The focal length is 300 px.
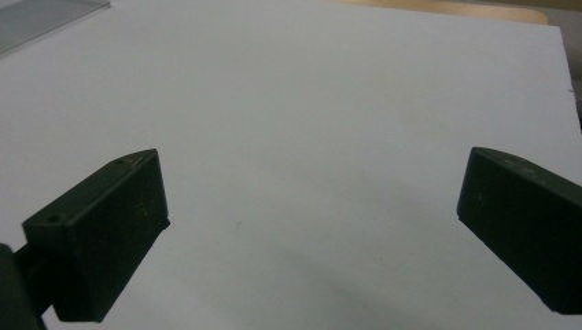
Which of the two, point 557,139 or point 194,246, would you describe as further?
point 557,139

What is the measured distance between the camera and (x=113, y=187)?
0.222 ft

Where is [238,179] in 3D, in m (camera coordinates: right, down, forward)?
(-0.034, 0.009, 0.198)

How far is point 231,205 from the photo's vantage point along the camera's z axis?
0.185 metres

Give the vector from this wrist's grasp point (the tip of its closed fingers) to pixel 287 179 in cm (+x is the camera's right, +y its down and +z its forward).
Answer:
(-1.0, 0.1, 8.4)

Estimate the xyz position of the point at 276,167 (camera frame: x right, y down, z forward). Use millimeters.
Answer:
(-9, 1, 203)

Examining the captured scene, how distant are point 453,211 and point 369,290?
0.237 feet

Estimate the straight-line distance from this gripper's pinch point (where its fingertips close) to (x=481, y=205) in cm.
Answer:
5.4

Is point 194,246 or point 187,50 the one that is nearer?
point 194,246

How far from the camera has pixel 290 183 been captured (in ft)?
0.636

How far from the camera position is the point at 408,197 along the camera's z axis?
18.2 cm

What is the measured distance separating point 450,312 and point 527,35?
0.310 meters

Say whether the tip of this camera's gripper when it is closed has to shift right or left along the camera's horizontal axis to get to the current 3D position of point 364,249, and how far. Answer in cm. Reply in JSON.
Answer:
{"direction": "right", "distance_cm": 3.1}

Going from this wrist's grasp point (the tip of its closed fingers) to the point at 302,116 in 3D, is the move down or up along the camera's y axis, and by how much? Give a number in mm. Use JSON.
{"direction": "up", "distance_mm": 48}

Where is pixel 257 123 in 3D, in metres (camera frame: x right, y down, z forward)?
(-0.025, -0.033, 0.234)

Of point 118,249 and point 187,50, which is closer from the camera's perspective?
point 118,249

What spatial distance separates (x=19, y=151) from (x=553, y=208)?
310 mm

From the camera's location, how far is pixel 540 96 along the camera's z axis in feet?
0.784

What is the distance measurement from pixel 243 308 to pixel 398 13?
0.347m

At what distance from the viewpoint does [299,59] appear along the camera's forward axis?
0.291m

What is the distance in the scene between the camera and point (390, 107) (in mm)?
239

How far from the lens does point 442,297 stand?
14.2 cm

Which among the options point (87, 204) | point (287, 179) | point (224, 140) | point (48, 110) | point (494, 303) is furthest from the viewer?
point (48, 110)

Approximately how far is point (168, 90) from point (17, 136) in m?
0.122

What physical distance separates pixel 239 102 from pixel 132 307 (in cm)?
16.7

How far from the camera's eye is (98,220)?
0.062 m

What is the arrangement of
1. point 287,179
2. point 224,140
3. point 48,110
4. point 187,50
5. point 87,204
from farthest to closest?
point 187,50, point 48,110, point 224,140, point 287,179, point 87,204
